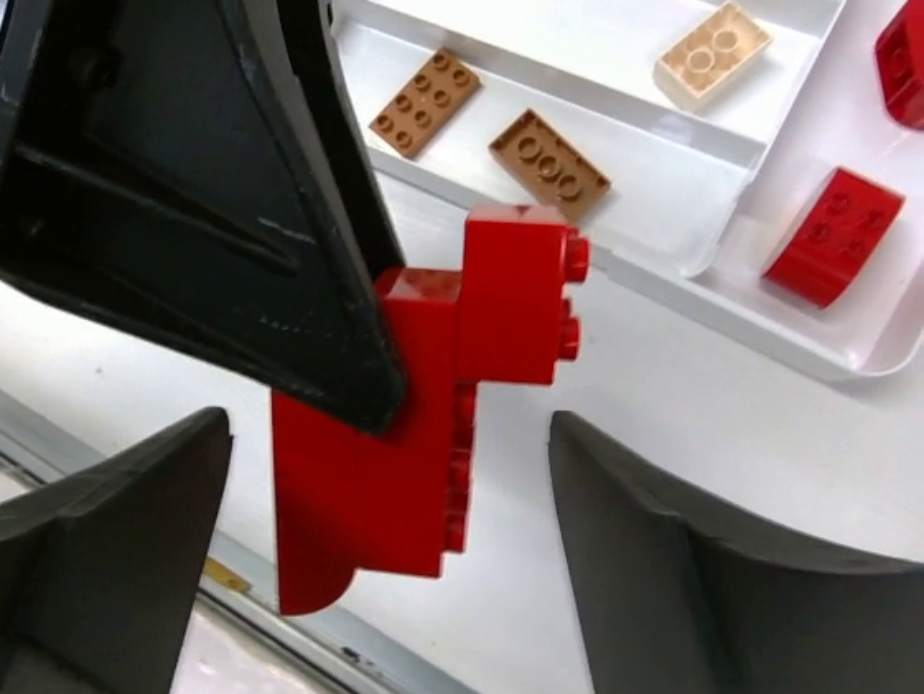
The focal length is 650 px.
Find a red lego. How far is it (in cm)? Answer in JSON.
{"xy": [852, 213], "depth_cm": 29.3}
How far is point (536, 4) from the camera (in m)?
0.380
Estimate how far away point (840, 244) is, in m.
0.292
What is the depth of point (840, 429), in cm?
31.6
